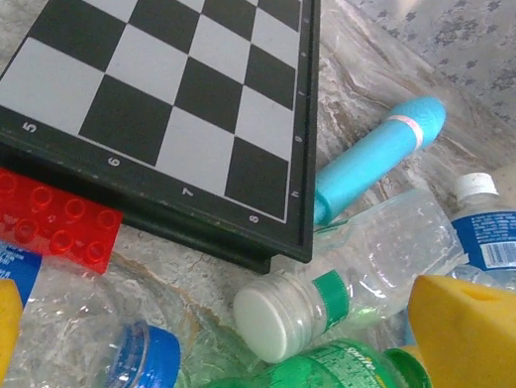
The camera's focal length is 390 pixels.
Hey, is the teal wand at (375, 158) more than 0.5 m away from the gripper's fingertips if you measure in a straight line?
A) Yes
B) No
B)
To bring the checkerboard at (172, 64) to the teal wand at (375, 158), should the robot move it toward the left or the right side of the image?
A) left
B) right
B)
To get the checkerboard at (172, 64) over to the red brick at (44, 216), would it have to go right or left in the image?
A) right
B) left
B)
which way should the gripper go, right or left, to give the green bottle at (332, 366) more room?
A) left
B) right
A)
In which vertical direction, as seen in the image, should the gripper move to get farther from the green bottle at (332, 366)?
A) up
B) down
A)
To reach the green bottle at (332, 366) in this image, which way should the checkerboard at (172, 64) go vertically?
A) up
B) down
B)
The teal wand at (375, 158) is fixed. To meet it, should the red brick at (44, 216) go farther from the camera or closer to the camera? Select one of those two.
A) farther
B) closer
A)
